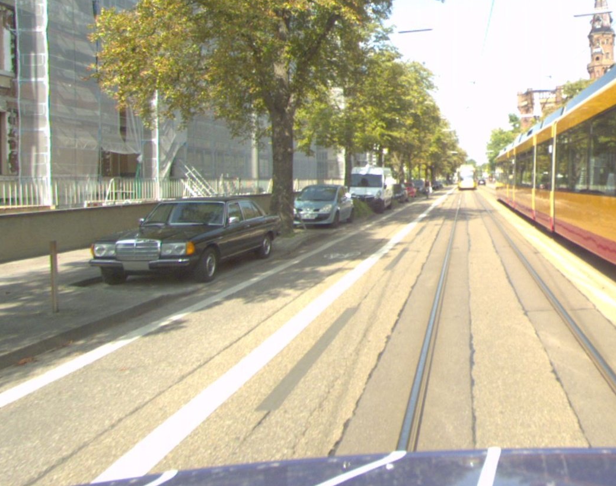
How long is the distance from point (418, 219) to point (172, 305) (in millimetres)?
14167

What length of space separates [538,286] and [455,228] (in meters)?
9.95

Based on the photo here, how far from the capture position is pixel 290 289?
376 inches

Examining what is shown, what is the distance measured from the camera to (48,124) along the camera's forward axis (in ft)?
85.9

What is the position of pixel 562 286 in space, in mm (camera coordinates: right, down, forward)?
(3743, 733, 7446)

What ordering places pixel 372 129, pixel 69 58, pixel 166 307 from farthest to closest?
pixel 372 129, pixel 69 58, pixel 166 307

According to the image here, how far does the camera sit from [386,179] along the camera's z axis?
28.7 meters

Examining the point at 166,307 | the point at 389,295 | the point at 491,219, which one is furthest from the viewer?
the point at 491,219

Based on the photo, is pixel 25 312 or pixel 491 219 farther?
pixel 491 219

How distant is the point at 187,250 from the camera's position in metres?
10.4

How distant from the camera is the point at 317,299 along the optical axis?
8475 mm

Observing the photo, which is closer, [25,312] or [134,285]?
[25,312]

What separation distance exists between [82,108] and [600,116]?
25.0 meters

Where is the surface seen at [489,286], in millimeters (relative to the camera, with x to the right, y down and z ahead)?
(2762, 727, 8021)

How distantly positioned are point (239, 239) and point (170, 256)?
1825mm

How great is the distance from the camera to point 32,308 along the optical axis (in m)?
9.58

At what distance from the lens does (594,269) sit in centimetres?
858

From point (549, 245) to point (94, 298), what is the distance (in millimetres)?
9035

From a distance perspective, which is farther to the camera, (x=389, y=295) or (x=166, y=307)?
(x=166, y=307)

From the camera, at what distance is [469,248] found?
40.9 ft

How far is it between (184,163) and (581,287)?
1165 inches

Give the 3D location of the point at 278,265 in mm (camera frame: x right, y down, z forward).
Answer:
(-445, 475, 13025)

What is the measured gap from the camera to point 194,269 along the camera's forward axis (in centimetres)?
1010
